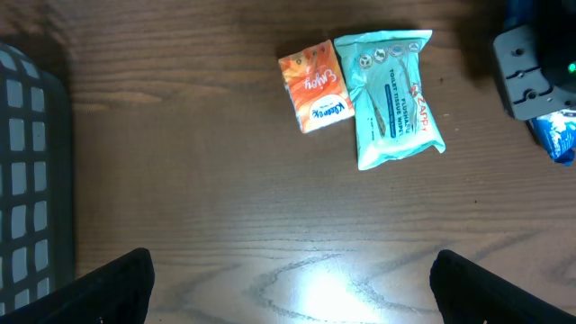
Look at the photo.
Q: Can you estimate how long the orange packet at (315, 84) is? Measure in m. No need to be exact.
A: About 0.07 metres
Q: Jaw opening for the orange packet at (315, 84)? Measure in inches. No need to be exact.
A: About 2 inches
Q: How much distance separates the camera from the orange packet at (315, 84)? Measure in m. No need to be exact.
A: About 0.27 metres
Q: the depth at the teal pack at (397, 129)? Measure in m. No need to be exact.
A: About 0.26 metres
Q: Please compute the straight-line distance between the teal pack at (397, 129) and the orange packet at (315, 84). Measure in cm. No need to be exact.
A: About 8 centimetres
